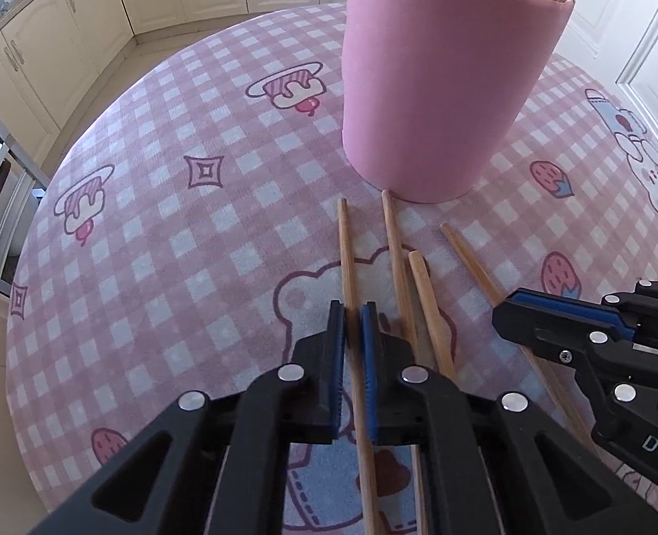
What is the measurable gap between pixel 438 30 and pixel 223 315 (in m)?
0.130

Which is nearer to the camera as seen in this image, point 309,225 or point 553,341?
point 553,341

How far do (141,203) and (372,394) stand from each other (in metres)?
0.149

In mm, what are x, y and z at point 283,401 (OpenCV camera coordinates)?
(-12, 34, 75)

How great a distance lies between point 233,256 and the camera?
140 mm

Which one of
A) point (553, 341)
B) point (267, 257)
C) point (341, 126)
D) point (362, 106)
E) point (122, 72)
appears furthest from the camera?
point (122, 72)

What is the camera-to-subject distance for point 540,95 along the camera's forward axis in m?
0.183

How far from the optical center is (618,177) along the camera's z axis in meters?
0.155

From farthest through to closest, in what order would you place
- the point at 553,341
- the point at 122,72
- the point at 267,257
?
the point at 122,72 > the point at 267,257 > the point at 553,341

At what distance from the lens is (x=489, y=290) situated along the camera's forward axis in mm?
131

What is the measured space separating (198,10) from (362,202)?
1963 mm

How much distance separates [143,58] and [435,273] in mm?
2015

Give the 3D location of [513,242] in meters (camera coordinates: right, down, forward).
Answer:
(0.091, -0.011, 0.140)

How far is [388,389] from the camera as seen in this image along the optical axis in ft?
0.261

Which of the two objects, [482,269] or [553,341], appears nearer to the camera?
[553,341]

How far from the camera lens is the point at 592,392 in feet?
0.230

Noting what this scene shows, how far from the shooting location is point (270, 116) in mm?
171

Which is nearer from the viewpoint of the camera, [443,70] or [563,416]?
[443,70]

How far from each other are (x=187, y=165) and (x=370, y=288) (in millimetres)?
118

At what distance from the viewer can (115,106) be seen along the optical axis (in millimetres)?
185

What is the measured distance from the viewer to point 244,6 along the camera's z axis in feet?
4.226

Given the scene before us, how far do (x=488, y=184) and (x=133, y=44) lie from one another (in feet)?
7.334

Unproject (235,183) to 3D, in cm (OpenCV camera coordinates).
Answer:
(-4.8, -4.1, 15.4)
